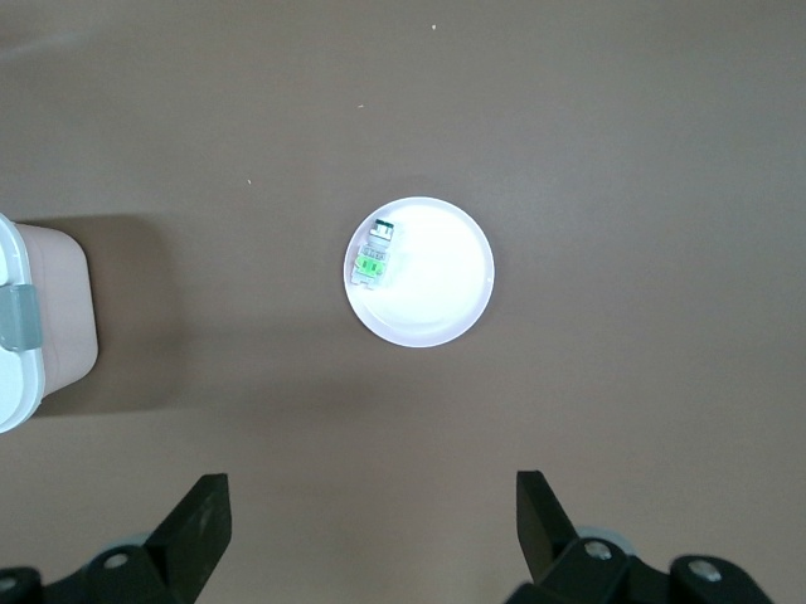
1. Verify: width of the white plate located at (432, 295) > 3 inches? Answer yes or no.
Yes.
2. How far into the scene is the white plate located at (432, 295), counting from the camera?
Depth: 614 millimetres.
